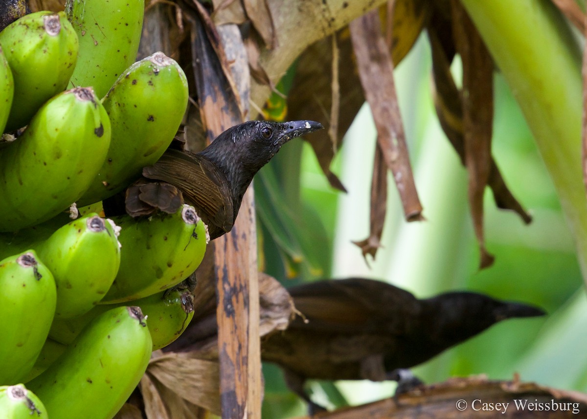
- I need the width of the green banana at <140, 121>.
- Around 4.2 centimetres.
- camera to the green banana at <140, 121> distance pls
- Around 51.4 centimetres.
